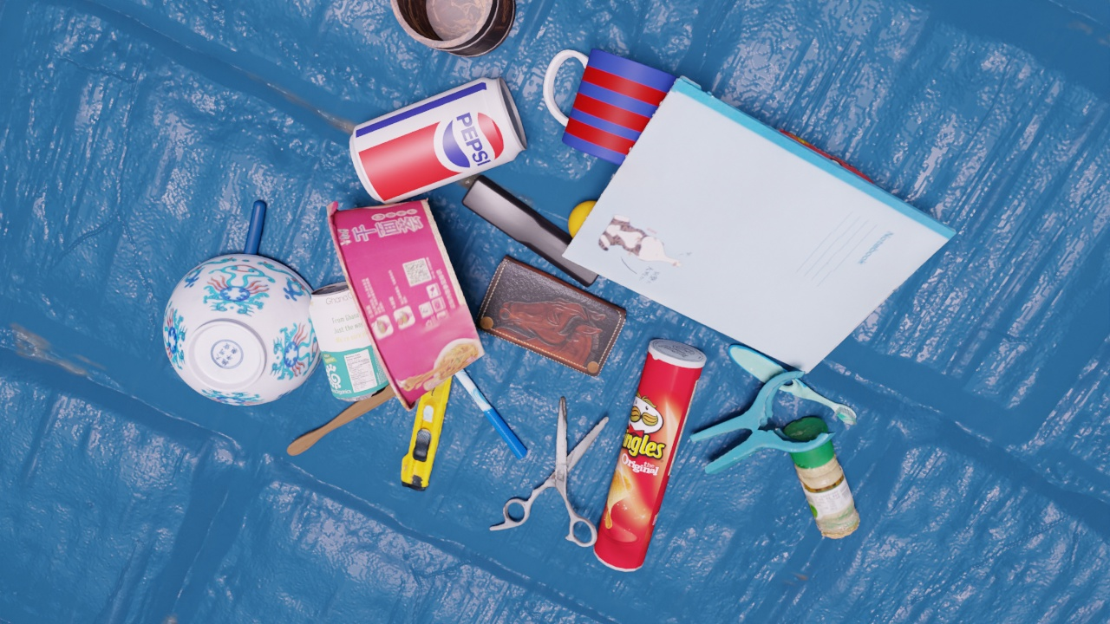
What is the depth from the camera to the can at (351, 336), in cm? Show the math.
Edges: (318, 288), (364, 399)
Actual span parallel to the image plane ≈ 10.8 cm
Span in the image = sqrt((364 - 318)^2 + (399 - 288)^2) = 120 px
Focal length ≈ 800 px
Distance = focal length * actual span / span in the image = 800 * 10.8 / 120 = 72.0 cm
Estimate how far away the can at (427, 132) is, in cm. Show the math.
Edges: (357, 171), (518, 110)
Actual span parallel to the image plane ≈ 14.3 cm
Span in the image = sqrt((518 - 357)^2 + (171 - 110)^2) = 172 px
Distance = focal length * actual span / span in the image = 800 * 14.3 / 172 = 66.5 cm
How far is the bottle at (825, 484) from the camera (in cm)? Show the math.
Edges: (801, 417), (845, 536)
Actual span parallel to the image plane ≈ 11.6 cm
Span in the image = sqrt((845 - 801)^2 + (536 - 417)^2) = 127 px
Distance = focal length * actual span / span in the image = 800 * 11.6 / 127 = 73.1 cm
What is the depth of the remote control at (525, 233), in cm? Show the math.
Edges: (462, 182), (597, 275)
Actual span parallel to the image plane ≈ 14.3 cm
Span in the image = sqrt((597 - 462)^2 + (275 - 182)^2) = 164 px
Distance = focal length * actual span / span in the image = 800 * 14.3 / 164 = 69.8 cm
